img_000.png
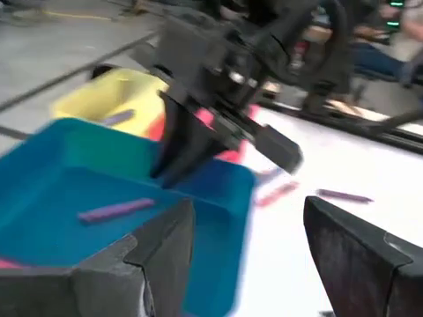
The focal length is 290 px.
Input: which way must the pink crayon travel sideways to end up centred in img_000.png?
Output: right
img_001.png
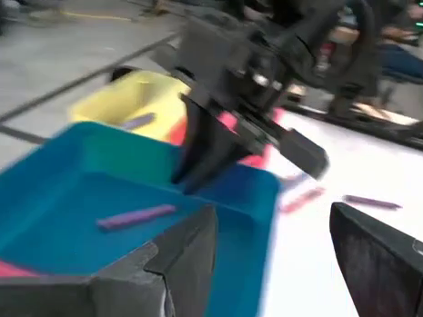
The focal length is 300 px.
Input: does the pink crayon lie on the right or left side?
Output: left
